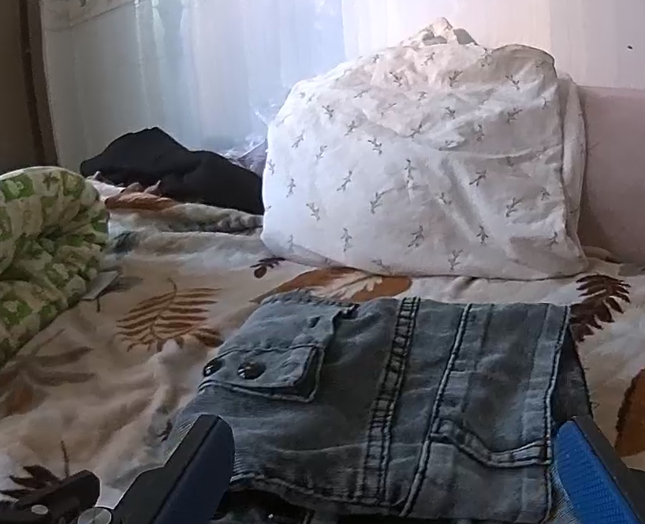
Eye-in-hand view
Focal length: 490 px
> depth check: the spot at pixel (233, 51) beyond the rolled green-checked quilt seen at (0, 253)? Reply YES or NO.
YES
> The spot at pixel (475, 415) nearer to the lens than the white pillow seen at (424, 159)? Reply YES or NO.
YES
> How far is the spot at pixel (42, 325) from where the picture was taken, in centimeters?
I'd say 47.7 cm.
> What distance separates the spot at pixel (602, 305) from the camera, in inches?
15.8 in from the camera.
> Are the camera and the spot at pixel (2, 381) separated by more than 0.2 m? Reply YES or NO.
YES
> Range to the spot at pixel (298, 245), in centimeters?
Close to 57.1 cm.
